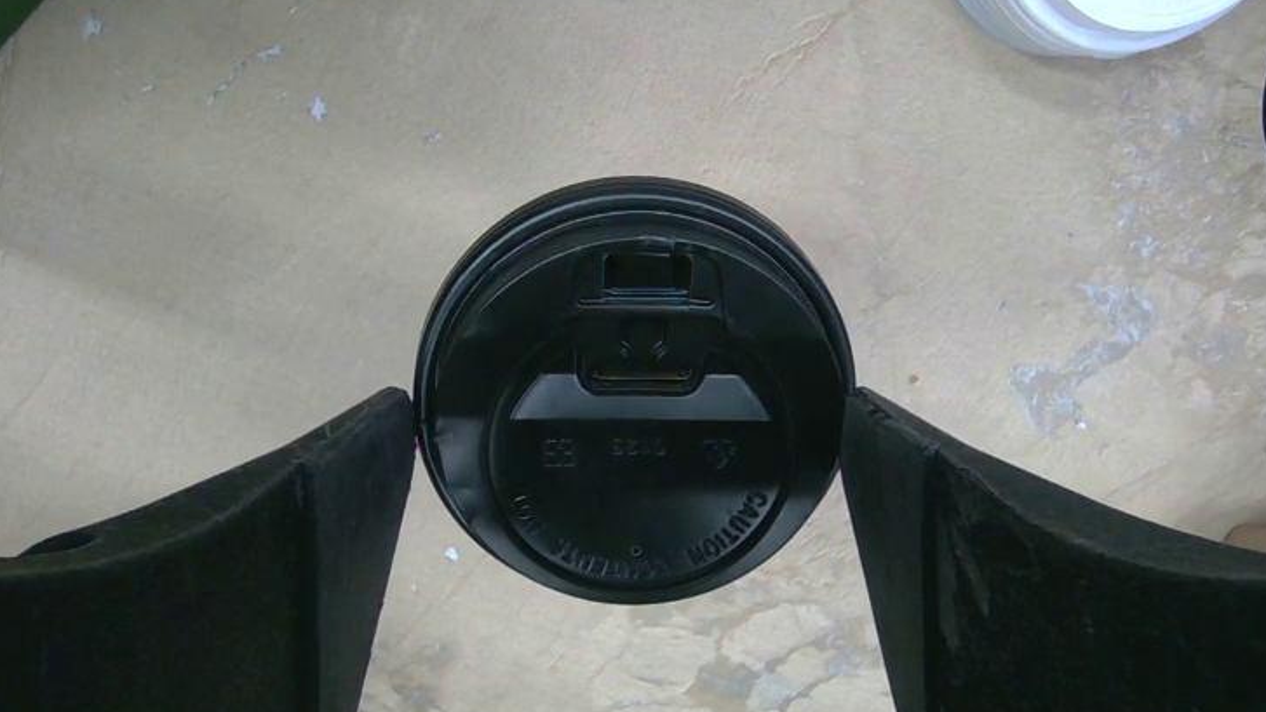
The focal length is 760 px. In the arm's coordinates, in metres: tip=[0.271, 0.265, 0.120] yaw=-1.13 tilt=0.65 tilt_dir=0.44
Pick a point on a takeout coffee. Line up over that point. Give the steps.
Takeout coffee: at (631, 392)
Where the gripper would land: (625, 402)
Offset right in the image: about 0.001 m
Offset up in the image: about 0.004 m
Image right, in the arm's axes = (cos(yaw), sin(yaw)) = (cos(-1.13), sin(-1.13)) = (0.427, -0.904)
Image up, in the arm's axes = (-sin(yaw), cos(yaw)) = (0.904, 0.427)
Move = offset right * image right + offset up * image up = 0.001 * (0.427, -0.904) + 0.004 * (0.904, 0.427) = (0.004, 0.001) m
New position = tip + move = (0.271, 0.265) + (0.004, 0.001) = (0.275, 0.266) m
Distance to move = sqrt(0.004^2 + 0.001^2) = 0.004 m
Lined up already (within 0.02 m)? 0.004 < 0.02, so yes
